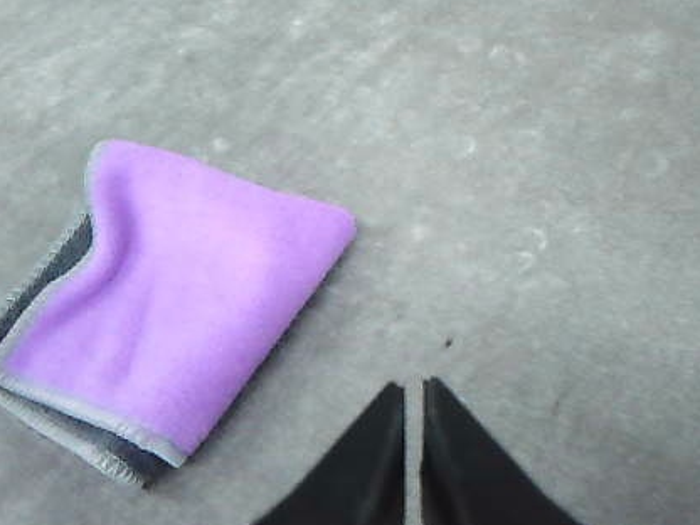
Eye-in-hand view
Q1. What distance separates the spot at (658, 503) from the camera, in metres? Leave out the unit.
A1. 0.237

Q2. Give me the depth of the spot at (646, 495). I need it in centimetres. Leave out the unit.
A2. 24.0

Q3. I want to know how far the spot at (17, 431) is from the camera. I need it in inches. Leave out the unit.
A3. 12.7

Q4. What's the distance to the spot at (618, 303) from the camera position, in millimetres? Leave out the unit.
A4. 281

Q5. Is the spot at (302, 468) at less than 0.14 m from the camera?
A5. nope

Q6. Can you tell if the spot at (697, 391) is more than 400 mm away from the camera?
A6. nope

